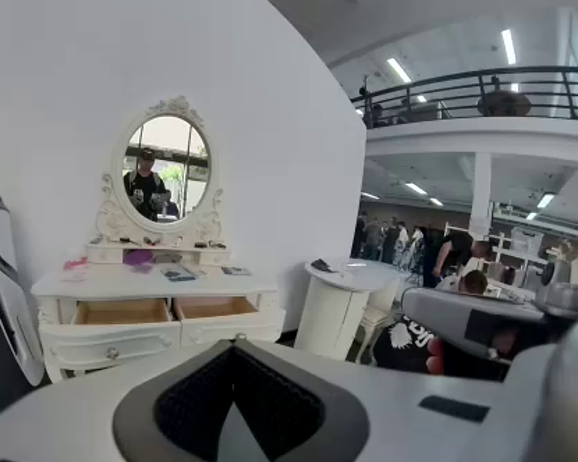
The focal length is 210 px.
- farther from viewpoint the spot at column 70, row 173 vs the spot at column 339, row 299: The spot at column 339, row 299
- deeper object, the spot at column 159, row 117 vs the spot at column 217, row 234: The spot at column 217, row 234
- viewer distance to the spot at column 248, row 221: 128 cm
